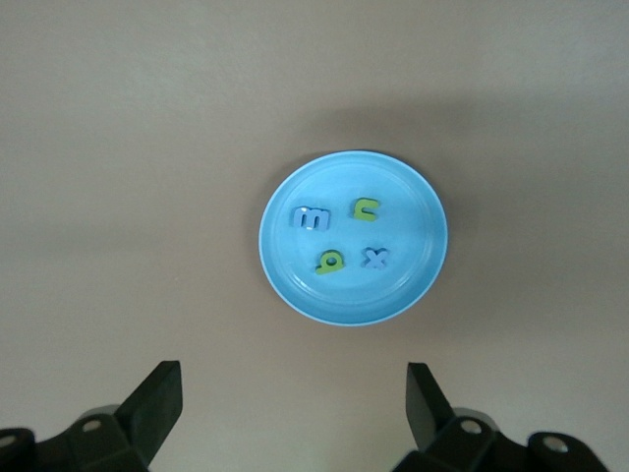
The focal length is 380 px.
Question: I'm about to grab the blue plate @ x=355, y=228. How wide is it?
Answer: 7.8 inches.

